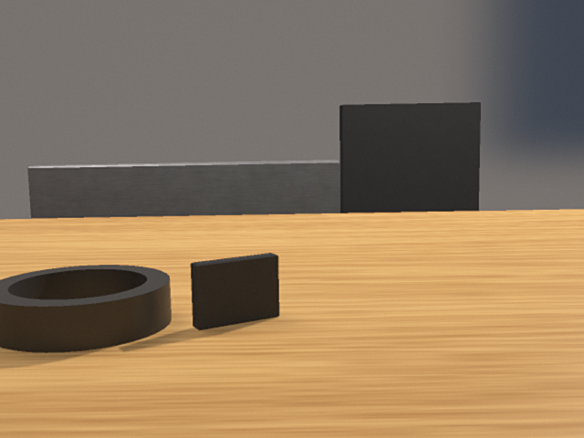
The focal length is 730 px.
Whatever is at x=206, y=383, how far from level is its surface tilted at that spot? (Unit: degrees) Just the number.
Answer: 0
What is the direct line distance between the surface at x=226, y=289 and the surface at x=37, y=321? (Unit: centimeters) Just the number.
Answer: 10.0
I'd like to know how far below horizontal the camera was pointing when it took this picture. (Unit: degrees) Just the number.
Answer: 8
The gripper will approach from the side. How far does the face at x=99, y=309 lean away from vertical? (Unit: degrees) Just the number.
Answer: 0
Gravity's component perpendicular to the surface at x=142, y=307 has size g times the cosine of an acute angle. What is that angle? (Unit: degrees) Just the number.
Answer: 90
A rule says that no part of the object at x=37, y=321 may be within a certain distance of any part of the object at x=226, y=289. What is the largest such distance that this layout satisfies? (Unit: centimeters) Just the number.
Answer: 1.5
